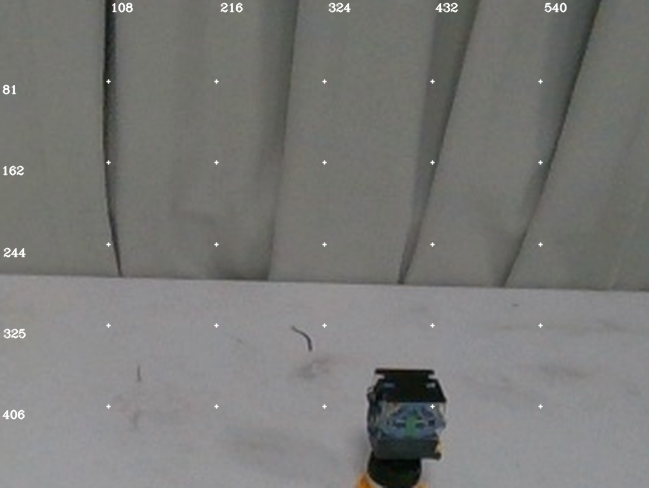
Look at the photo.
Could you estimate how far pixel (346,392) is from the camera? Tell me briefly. Roughly 575 millimetres.
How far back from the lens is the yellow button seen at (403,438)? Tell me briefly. Somewhere near 449 millimetres.
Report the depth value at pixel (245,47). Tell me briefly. About 602 millimetres.
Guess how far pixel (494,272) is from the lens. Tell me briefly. About 723 millimetres from the camera.
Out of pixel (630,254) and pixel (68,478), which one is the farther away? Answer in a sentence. My answer is pixel (630,254).
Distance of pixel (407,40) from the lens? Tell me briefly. Looks like 599 millimetres.
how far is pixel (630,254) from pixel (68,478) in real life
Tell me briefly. Estimated: 470 millimetres.
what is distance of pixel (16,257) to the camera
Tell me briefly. Somewhere near 669 millimetres.
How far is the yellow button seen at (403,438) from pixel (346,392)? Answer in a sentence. That's roughly 129 millimetres.
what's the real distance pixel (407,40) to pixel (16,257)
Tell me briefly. Approximately 335 millimetres.
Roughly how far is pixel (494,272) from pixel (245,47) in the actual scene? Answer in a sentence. I'd say 274 millimetres.
